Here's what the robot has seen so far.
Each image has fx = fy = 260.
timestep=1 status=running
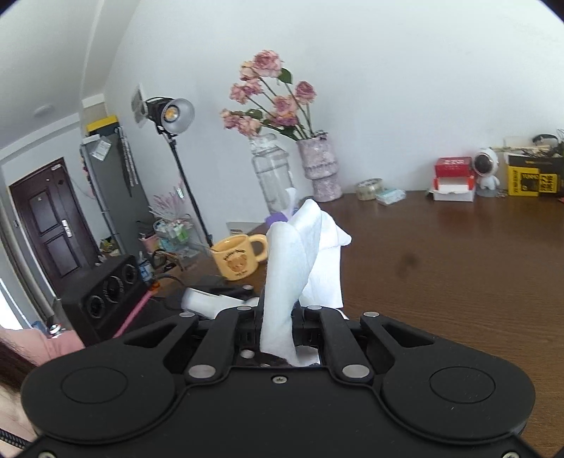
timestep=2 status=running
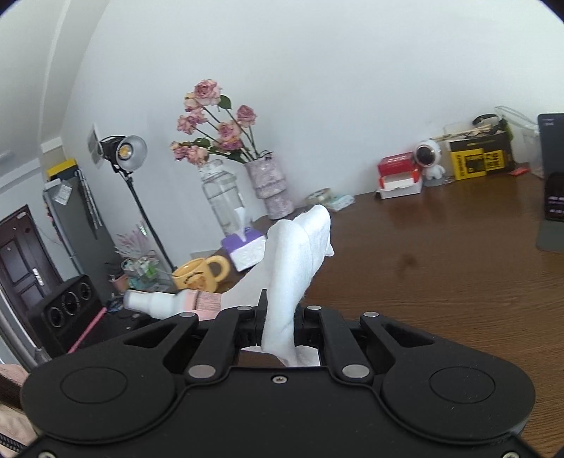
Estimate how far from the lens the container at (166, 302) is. I'd estimate 18.0 cm.
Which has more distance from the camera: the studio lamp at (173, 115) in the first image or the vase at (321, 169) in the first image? It would be the studio lamp.
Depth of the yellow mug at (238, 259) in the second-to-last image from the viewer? Roughly 57.1 cm.
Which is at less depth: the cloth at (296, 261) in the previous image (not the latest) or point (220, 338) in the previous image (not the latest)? Point (220, 338) in the previous image (not the latest), by the look of it.
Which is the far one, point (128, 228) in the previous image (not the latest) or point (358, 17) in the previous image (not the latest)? Probably point (128, 228) in the previous image (not the latest).
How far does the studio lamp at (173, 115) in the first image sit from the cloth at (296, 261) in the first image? ~126.3 cm
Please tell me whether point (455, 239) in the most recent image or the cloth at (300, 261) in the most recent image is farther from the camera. Point (455, 239) in the most recent image is further away.
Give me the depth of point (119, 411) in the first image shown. About 3.5 cm.
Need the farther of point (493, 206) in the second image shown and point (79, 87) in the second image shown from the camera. The more distant is point (79, 87) in the second image shown.
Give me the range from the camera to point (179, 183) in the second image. 135.9 cm from the camera.
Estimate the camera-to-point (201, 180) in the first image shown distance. Point (201, 180) in the first image shown sits about 163.0 cm away.
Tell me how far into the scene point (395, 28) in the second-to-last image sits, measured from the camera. The depth is 54.0 cm.
